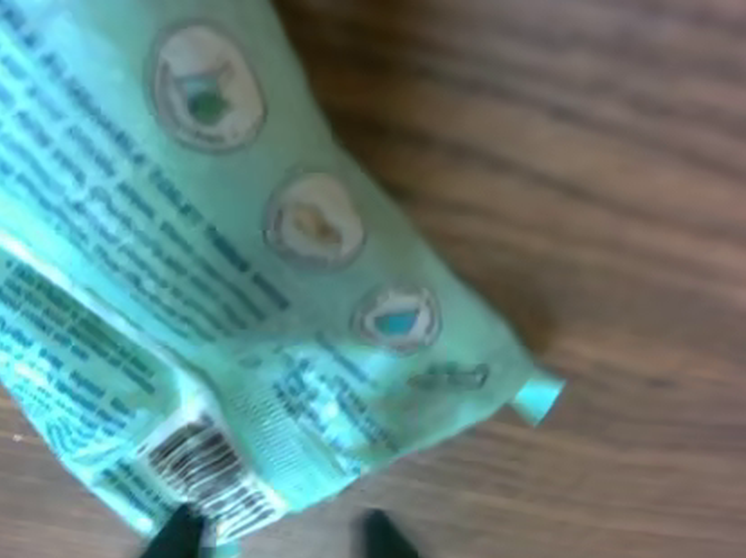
Prompt: If something struck the barcode @ (197, 461) on its right as seen in the photo, would the barcode @ (197, 461) move toward the edge or the middle of the frame?
A. the middle B. the edge
Response: B

Prompt: Towing the barcode @ (197, 461) and the green packet @ (63, 164) away from the lens together, is the barcode @ (197, 461) the trailing one?
A. yes B. no
Response: B

Prompt: A scan reads the image's pixels row by row starting from the bottom. Which does it reach first, the barcode @ (197, 461) or the green packet @ (63, 164)?
A. the barcode B. the green packet
Response: A

Prompt: To look directly at the barcode @ (197, 461), should a person facing the camera head-on turn right or left?
A. left B. right
Response: B

Prompt: Suppose the gripper picks items starting from the bottom of the frame and working up. Which of the green packet @ (63, 164) or the barcode @ (197, 461) does it pick second?
A. the barcode B. the green packet
Response: B

